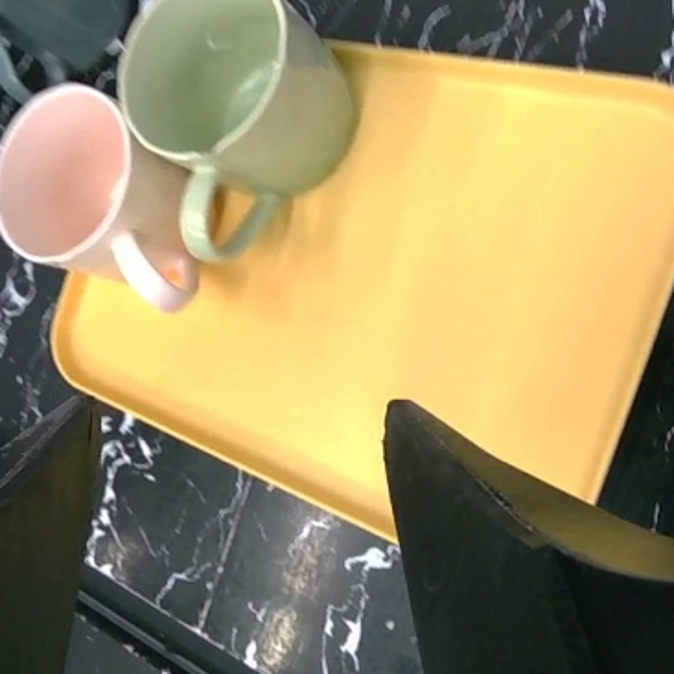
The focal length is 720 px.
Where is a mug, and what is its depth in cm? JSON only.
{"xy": [234, 92], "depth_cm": 37.7}
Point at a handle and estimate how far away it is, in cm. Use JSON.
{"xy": [140, 273], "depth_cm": 32.3}
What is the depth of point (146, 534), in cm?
40.3
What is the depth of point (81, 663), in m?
0.411
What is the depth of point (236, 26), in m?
0.341
